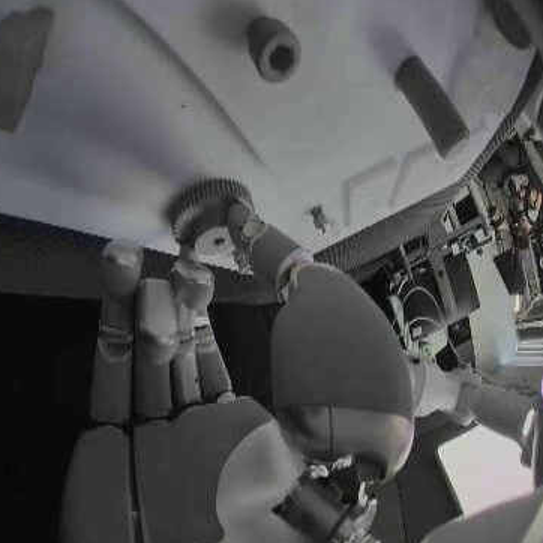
Relative to pixel (x=83, y=183), pixel (x=402, y=234) is further back by 42 centimeters.
Relative to pixel (x=339, y=101), the small toothed gear at (x=201, y=206) is further back by 3 centimeters.
Relative to pixel (x=132, y=159), pixel (x=87, y=285) is further back by 8 centimeters.
Relative to pixel (x=114, y=119), pixel (x=95, y=225) is further back by 4 centimeters.
The straight-line distance between pixel (x=83, y=183) and the small toothed gear at (x=201, y=206) is 7 centimeters.
Pixel (x=114, y=119) and pixel (x=402, y=234) sit about 60 centimeters from each other.
Going straight from pixel (x=339, y=101) to pixel (x=87, y=285) covers 26 centimeters.
